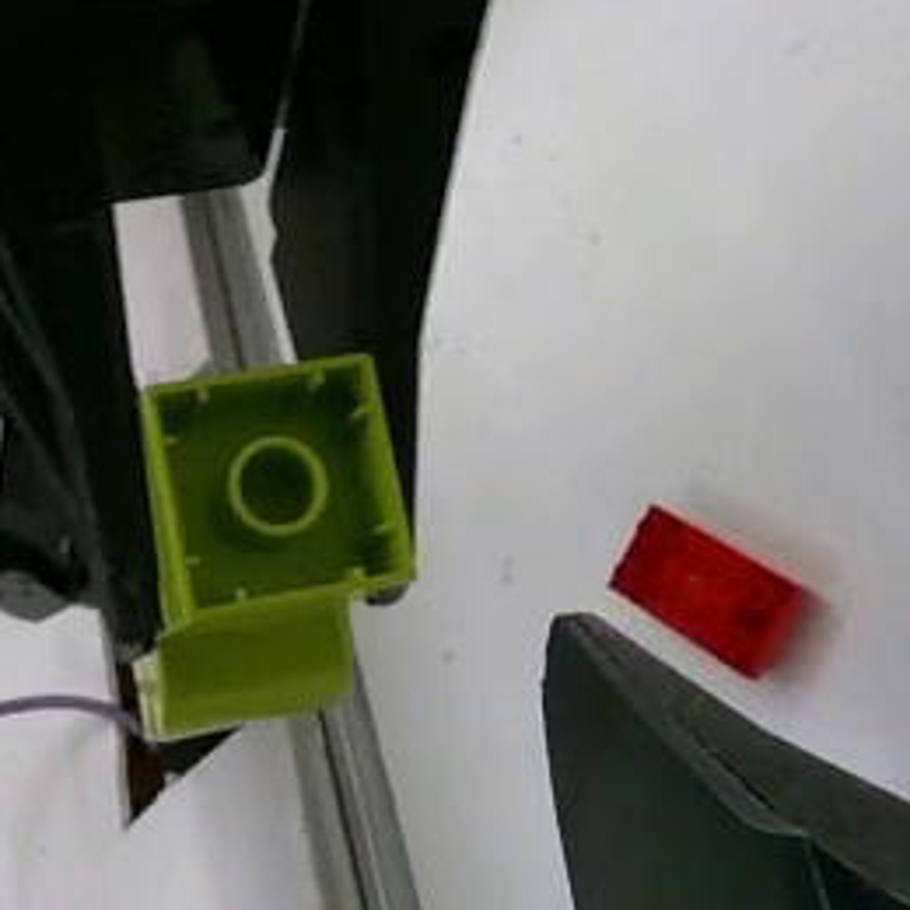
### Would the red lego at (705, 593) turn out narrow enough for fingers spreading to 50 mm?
Yes.

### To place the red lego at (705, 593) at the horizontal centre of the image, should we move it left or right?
left

